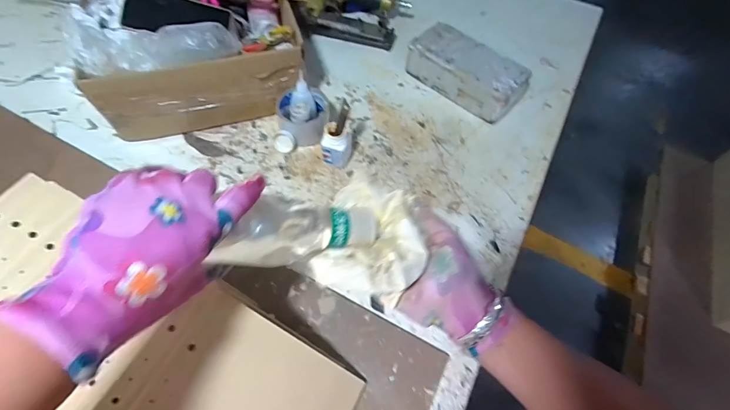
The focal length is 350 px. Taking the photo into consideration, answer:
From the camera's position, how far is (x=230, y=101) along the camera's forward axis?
0.573 m

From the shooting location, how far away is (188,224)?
232 millimetres

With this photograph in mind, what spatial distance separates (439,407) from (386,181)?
326 millimetres

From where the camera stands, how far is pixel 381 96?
66.5cm

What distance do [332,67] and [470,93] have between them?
0.902 feet

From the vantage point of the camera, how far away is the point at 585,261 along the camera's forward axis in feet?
4.826

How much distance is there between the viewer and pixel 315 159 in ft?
1.922

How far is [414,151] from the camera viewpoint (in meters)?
0.600

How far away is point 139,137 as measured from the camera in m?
0.565

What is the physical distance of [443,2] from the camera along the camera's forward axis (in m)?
0.897

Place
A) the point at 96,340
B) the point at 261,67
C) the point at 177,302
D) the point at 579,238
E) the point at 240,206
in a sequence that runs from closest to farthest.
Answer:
the point at 96,340 → the point at 177,302 → the point at 240,206 → the point at 261,67 → the point at 579,238

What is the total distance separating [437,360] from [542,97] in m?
0.540

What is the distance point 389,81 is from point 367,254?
0.465 metres

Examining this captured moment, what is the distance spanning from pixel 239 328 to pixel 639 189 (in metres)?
1.963

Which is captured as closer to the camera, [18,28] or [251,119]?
[251,119]

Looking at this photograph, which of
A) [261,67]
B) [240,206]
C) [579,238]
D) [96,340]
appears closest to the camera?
[96,340]

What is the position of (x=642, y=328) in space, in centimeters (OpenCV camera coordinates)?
(93.8, 41.8, 117.5)

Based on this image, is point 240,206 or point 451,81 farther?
point 451,81

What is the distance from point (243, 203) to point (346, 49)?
0.557m

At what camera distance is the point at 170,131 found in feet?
1.887

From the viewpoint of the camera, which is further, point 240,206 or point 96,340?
point 240,206

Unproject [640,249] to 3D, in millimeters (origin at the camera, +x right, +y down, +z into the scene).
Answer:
(1098, 177, 1384)

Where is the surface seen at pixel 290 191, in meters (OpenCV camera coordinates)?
(-0.118, -0.022, 0.553)
